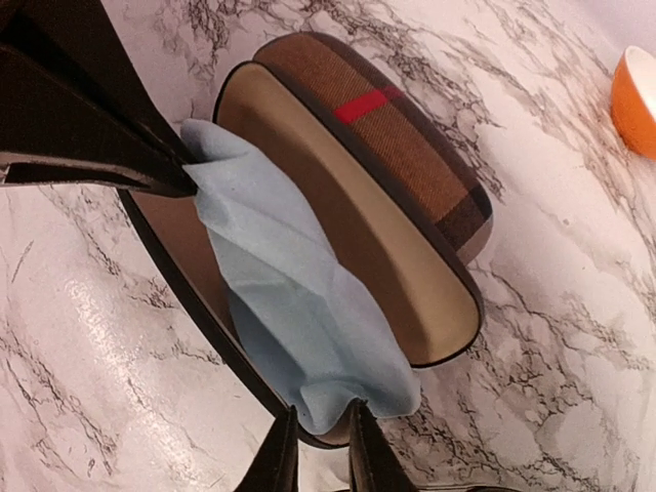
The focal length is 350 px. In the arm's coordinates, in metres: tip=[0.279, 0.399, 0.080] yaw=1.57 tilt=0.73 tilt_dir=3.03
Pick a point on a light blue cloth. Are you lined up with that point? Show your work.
Light blue cloth: at (313, 328)
Going straight down, the gripper lands at: (317, 410)
Error right in the image ≈ -0.002 m
Error up in the image ≈ 0.028 m
Image right, in the arm's axes = (cos(yaw), sin(yaw)) = (cos(1.57), sin(1.57)) = (0.001, 1.000)
Image up, in the arm's axes = (-sin(yaw), cos(yaw)) = (-1.000, 0.001)
Move = error right × image right + error up × image up = -0.002 × (0.001, 1.000) + 0.028 × (-1.000, 0.001) = (-0.028, -0.002) m
New position = tip + move = (0.279, 0.399) + (-0.028, -0.002) = (0.251, 0.397) m
Distance to move = √((-0.028)² + (-0.002)²) = 0.028 m
Lined up (within 0.02 m)? 0.028 ≥ 0.02, so no
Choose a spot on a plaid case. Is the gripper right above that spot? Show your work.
Plaid case: at (370, 107)
Going straight down, the gripper lands at: (317, 410)
Error right in the image ≈ 0.028 m
Error up in the image ≈ 0.129 m
Image right, in the arm's axes = (cos(yaw), sin(yaw)) = (cos(1.57), sin(1.57)) = (0.001, 1.000)
Image up, in the arm's axes = (-sin(yaw), cos(yaw)) = (-1.000, 0.001)
Move = error right × image right + error up × image up = 0.028 × (0.001, 1.000) + 0.129 × (-1.000, 0.001) = (-0.129, 0.028) m
New position = tip + move = (0.279, 0.399) + (-0.129, 0.028) = (0.150, 0.427) m
Distance to move = √((-0.129)² + 0.028²) = 0.132 m
Lined up (within 0.02 m)? 0.132 ≥ 0.02, so no
